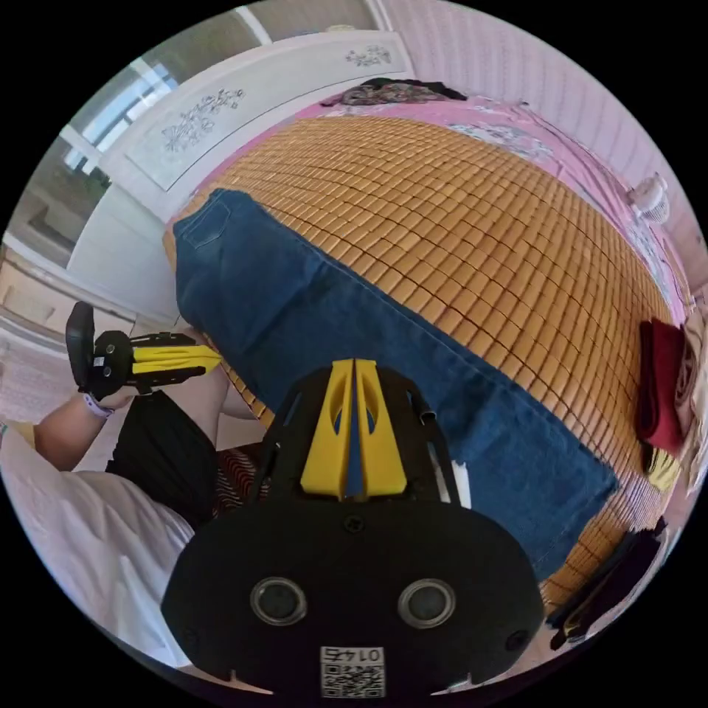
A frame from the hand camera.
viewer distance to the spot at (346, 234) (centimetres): 28.8
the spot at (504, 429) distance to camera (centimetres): 18.3
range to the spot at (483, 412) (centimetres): 19.2
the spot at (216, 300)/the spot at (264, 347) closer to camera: spot at (264, 347)
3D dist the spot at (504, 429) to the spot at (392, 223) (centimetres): 32.1
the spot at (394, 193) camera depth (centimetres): 29.1
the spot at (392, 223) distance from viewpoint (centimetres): 27.8
